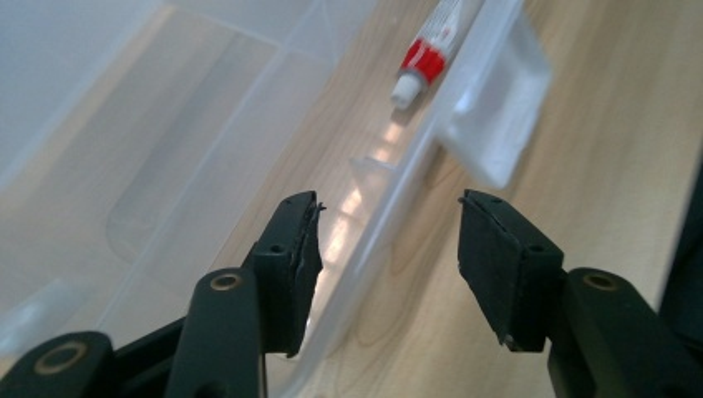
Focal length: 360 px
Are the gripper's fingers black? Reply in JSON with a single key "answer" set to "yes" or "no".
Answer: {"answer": "yes"}
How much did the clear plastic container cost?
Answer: I can't tell what the container cost from the photo.
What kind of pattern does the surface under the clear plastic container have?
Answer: Light wood grain
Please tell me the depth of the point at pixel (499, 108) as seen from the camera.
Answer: 169 millimeters
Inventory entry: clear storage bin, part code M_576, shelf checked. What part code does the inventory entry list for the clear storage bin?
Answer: The part code listed for the clear storage bin is M_576.
